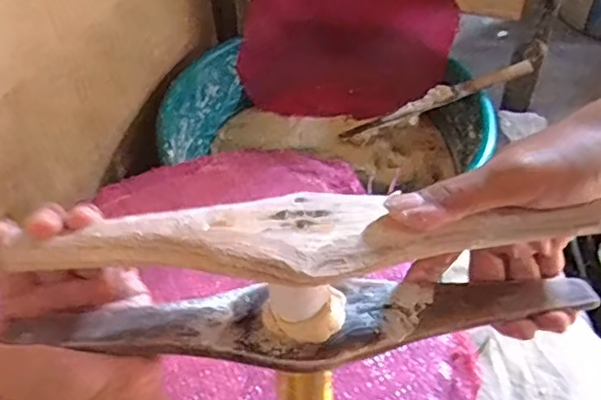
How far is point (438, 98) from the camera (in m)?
0.819
